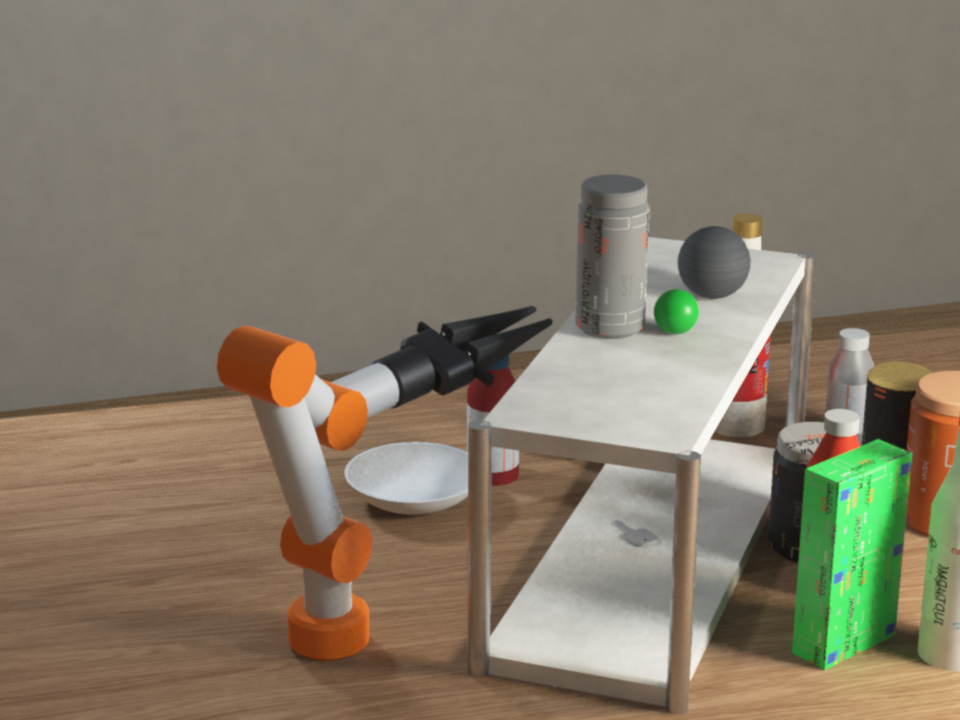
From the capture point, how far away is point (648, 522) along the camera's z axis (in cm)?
200.0

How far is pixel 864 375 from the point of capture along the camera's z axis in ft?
7.118

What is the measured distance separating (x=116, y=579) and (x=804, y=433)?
64.2cm

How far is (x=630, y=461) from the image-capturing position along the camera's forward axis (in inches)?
65.49

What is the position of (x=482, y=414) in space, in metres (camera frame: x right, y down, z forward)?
(0.002, 0.053, 2.083)

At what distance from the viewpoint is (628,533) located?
197.3cm

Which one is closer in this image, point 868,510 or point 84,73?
point 868,510

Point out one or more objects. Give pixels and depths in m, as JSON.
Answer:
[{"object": "bowl", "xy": [410, 477], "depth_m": 2.115}, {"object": "box", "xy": [851, 552], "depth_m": 1.761}]

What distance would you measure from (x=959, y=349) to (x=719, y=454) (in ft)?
1.474

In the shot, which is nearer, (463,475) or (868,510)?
(868,510)

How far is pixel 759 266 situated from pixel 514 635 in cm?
46.4

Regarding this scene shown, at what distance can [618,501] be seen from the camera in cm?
204.1

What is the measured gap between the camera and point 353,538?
1.771 m

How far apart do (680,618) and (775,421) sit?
60.5 centimetres

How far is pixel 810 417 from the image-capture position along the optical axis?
2.268 meters

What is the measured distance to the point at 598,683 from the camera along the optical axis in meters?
1.748

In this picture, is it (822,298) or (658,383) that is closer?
(658,383)

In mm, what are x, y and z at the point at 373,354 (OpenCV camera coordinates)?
(-229, -12, 4565)
